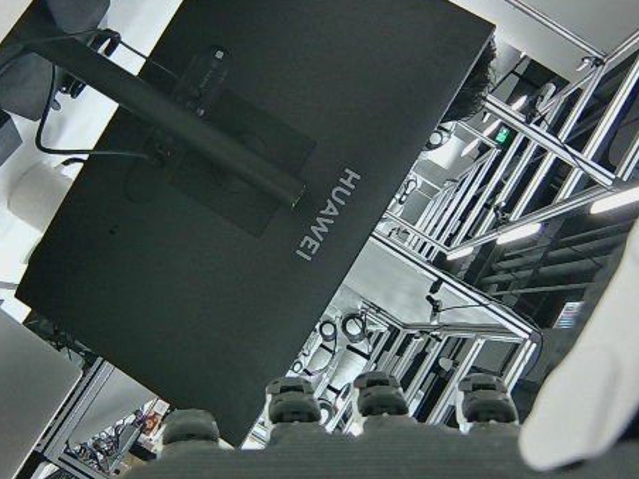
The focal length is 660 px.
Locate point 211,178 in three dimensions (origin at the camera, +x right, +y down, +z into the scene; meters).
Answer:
(-0.117, -0.066, 0.713)

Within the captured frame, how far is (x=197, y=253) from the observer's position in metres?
0.710

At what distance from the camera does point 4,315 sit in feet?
2.705

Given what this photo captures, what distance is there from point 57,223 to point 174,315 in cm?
17.5

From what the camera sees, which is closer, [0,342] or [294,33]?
[294,33]

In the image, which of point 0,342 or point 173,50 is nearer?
point 173,50

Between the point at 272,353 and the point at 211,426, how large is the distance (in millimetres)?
542

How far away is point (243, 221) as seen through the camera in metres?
0.704

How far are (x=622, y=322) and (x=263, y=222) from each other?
0.631 metres

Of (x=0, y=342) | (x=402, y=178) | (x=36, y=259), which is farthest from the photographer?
(x=0, y=342)

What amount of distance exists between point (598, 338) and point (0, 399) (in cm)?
85.6

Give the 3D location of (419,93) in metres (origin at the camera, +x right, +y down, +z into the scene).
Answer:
(0.106, -0.155, 0.697)

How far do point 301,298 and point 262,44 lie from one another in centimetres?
28.1

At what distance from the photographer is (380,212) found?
69.4 cm

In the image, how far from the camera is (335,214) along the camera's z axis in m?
0.694

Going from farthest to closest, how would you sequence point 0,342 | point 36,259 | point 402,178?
point 0,342 > point 36,259 > point 402,178

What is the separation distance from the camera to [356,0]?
0.715 metres

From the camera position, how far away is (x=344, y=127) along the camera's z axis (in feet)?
2.297

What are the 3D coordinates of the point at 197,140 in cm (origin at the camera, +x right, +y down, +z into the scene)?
(-11.7, -9.5, 63.0)

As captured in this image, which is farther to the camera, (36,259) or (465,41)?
(36,259)

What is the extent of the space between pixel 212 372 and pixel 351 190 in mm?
245

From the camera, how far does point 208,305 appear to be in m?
0.706

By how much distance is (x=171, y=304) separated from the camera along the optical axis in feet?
2.337
